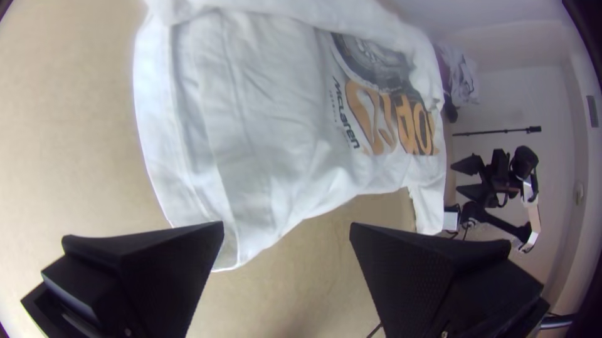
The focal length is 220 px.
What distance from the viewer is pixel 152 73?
12.4 centimetres

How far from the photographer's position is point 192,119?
144 millimetres

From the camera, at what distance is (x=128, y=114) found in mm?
116

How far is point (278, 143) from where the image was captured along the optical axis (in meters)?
0.180

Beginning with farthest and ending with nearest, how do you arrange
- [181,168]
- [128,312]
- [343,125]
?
[343,125] > [181,168] > [128,312]

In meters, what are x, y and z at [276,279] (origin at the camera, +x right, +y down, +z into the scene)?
(-0.009, 0.099, 0.183)

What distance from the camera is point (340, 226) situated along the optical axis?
23.6 centimetres

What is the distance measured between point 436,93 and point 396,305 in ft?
1.562

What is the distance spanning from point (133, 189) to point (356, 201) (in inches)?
9.17

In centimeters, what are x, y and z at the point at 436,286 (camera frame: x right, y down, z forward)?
(4.2, 3.2, 4.4)

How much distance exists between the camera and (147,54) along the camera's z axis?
120mm

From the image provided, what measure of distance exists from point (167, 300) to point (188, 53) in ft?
0.543

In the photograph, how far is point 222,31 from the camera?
156 mm

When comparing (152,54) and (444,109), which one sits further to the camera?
(444,109)

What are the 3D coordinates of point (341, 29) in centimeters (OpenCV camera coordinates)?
(7.8, -20.1, 24.7)

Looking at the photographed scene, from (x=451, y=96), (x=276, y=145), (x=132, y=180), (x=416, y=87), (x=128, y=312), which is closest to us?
(x=128, y=312)

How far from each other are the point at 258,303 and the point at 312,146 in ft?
0.507

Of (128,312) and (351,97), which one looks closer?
(128,312)

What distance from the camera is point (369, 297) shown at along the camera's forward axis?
28.1cm

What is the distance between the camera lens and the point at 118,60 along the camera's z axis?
0.350 ft

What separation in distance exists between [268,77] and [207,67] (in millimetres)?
58

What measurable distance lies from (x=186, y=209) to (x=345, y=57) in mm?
262
